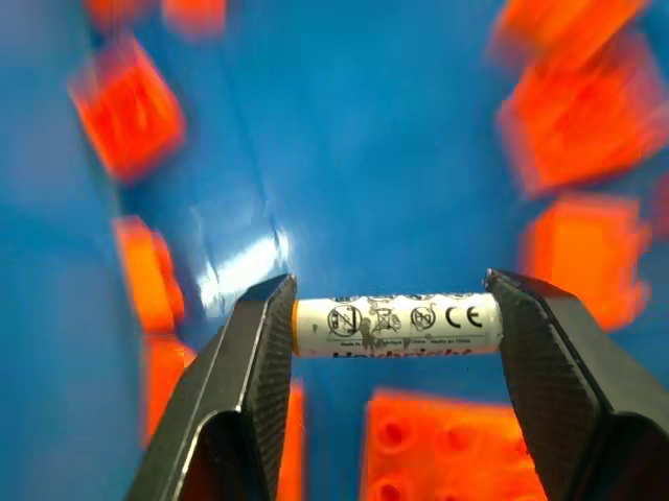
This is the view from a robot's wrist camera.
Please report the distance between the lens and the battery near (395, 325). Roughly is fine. Roughly 9 centimetres.
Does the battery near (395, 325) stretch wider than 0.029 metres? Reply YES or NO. NO
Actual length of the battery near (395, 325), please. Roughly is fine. Looks like 5 centimetres.
